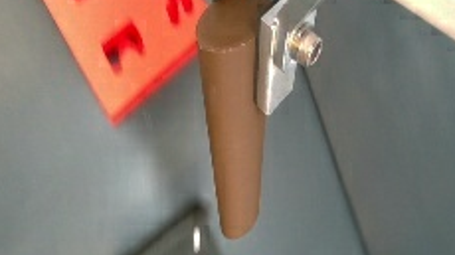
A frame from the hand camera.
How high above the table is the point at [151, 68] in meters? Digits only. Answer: 0.050
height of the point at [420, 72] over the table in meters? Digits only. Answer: 0.113
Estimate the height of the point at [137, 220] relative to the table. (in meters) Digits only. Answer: 0.000
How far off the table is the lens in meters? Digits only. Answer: 0.411
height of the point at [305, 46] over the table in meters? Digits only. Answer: 0.314
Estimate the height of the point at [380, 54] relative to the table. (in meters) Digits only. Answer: 0.085
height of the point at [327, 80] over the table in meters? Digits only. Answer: 0.027
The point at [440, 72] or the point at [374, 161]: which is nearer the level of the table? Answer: point at [374, 161]
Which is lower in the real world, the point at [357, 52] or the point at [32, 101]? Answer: point at [32, 101]
